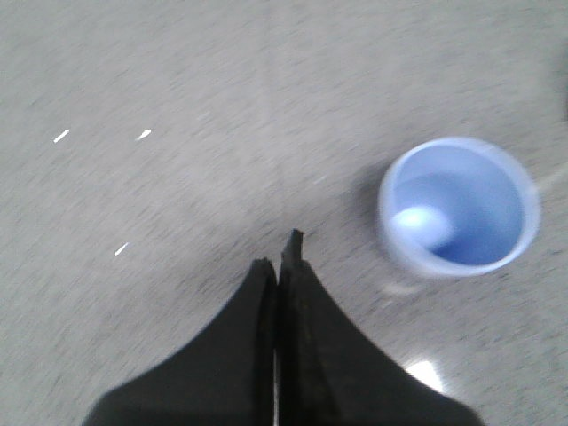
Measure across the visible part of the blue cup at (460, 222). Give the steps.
Real size ≈ 7.7 cm
Edges: (450, 138), (467, 276)
Size in the image = sqrt((467 - 450)^2 + (276 - 138)^2) = 139 px
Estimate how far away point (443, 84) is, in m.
0.378
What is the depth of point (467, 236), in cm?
30.3
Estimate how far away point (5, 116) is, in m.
0.410
